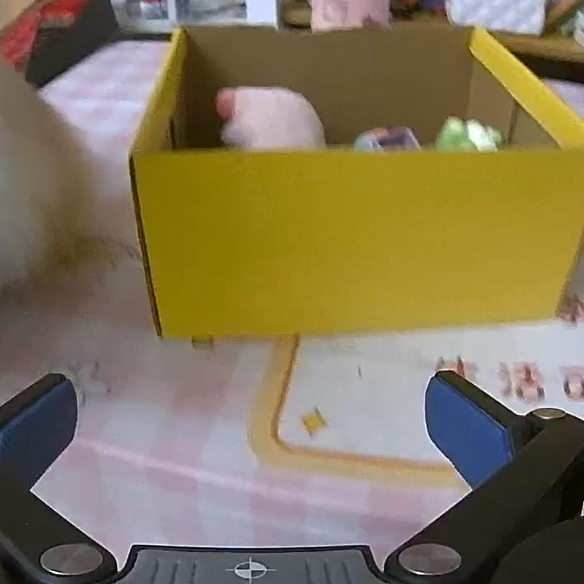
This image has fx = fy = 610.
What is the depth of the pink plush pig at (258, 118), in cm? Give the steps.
Physical span ≈ 6.9 cm
Edges: (220, 118), (319, 118)
Apparent span = 319 - 220 = 99 px
Depth = focal length × physical span / apparent span = 610 × 6.9 / 99 = 42.5 cm
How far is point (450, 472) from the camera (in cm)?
26.5
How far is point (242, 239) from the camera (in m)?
0.302
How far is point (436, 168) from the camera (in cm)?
27.8
